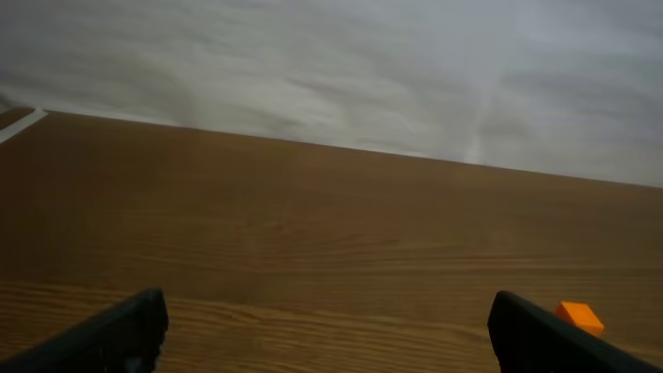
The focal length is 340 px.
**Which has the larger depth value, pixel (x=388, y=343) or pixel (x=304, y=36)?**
Pixel (x=304, y=36).

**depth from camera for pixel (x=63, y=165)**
Approximately 47.9 cm.

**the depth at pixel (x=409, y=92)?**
Approximately 59.0 cm.

